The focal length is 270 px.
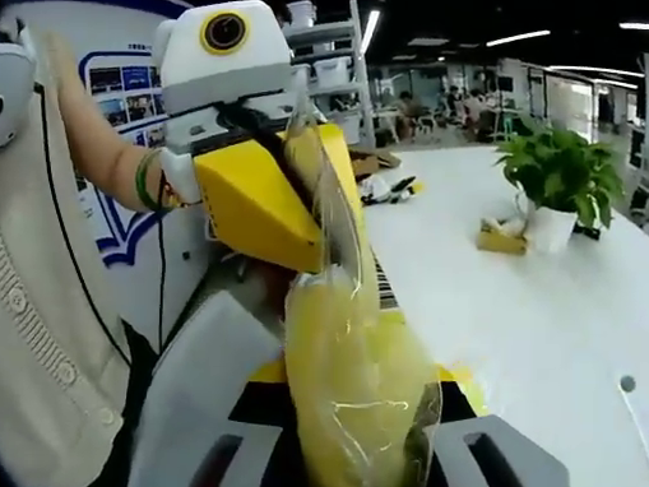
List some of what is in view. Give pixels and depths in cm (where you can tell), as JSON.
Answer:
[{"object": "white desk", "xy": [555, 321], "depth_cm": 36.1}, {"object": "clear plastic bag", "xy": [351, 408]}]

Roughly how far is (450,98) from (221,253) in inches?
213.72

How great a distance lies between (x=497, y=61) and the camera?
377.1 centimetres

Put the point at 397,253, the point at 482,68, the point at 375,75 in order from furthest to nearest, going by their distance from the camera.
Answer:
the point at 375,75, the point at 482,68, the point at 397,253

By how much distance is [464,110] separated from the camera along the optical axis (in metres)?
4.701

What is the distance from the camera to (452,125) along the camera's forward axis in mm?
4998

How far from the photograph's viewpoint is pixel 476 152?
1.459 m

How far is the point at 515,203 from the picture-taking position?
31.08 inches

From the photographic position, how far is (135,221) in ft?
4.463

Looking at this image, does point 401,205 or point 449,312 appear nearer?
point 449,312

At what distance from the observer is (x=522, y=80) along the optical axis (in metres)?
3.679

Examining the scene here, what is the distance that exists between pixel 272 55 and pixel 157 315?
5.916 ft

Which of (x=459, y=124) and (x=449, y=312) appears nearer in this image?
(x=449, y=312)

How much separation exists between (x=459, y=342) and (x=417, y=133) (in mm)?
5812

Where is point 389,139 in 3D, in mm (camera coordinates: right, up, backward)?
(1341, 2205, -5272)

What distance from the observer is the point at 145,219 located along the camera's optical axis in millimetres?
1448

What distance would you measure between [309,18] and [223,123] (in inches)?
104.28

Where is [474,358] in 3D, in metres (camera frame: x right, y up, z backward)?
(0.246, -0.196, -0.369)
